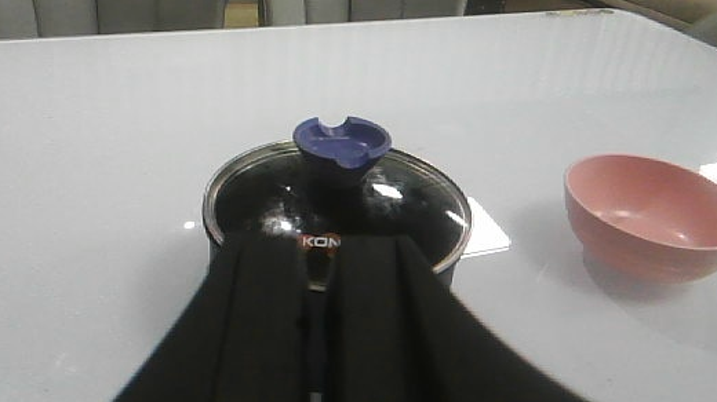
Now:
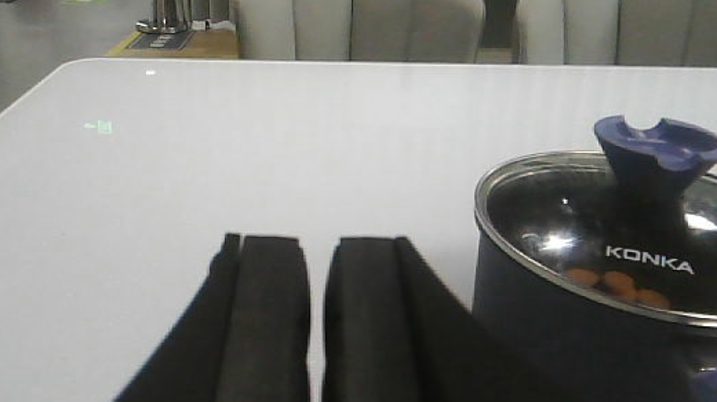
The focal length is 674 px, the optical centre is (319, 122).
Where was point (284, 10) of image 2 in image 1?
out of view
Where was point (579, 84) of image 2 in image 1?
[311, 45]
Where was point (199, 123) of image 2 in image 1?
out of view
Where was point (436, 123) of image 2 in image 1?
[181, 99]
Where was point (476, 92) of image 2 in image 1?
[219, 62]
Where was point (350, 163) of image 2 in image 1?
[97, 153]
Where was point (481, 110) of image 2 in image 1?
[224, 81]
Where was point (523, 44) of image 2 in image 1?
out of view
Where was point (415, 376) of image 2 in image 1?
on the gripper
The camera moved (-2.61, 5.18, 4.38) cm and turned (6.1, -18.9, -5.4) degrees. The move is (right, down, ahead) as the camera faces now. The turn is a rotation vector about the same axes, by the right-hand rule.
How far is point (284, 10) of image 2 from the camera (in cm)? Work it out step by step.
In image 1: out of view, so can't triangulate
Estimated depth ≈ 128.1 cm
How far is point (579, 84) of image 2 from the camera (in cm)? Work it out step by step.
In image 1: (311, 45)
Lens distortion: small
With the camera's turn undone = (311, 45) rotated by (-6.1, 18.9, 5.4) degrees = (544, 126)
Disparity in y = 126 - 84 = 42 px
Pixels from centre = 126 - 122 = 4 px
Depth = (focal length × move down - pixels from centre × move ahead) / disparity = (674 × 5.18 - 4 × 4.38) / 42 = (3491.32 - 17.52) / 42 = 3473.8 / 42 = 82.7 cm
